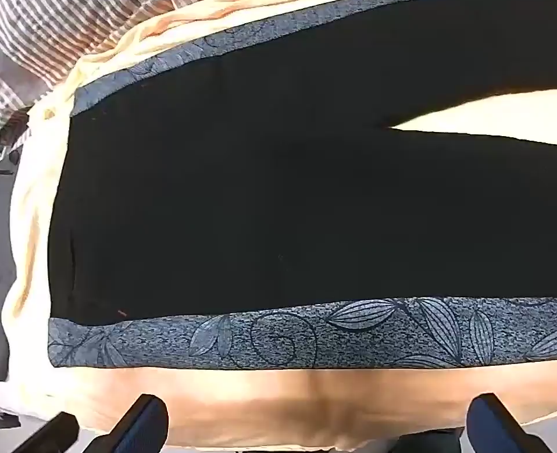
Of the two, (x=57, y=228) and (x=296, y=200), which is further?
(x=57, y=228)

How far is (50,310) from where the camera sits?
0.353 m

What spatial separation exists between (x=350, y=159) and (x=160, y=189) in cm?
17.7

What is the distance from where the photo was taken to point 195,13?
0.394m

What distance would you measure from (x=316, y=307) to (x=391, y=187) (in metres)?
0.105

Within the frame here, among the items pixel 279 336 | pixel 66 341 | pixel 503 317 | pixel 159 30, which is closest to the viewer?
pixel 503 317

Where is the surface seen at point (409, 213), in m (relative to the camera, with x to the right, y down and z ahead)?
(0.094, -0.012, 0.248)

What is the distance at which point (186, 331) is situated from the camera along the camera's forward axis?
0.915 feet

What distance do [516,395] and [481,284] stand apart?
114mm

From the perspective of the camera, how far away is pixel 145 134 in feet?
1.192

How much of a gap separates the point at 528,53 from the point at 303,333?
0.332 m

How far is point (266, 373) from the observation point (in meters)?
0.290

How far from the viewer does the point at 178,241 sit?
304 mm

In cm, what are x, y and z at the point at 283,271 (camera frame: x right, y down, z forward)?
(0.4, 3.4, 26.6)

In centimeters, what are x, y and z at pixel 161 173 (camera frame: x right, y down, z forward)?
(-11.4, -5.4, 33.6)

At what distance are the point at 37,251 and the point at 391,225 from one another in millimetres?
428

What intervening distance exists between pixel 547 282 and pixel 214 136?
12.08 inches

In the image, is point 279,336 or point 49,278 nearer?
point 279,336

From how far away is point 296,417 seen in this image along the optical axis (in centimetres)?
29.5

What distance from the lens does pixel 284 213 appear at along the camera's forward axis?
27.8 cm

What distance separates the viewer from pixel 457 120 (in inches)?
10.36

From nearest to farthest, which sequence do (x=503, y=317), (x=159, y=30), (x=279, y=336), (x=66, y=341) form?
1. (x=503, y=317)
2. (x=279, y=336)
3. (x=66, y=341)
4. (x=159, y=30)

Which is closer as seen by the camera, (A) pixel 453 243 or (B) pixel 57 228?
(A) pixel 453 243
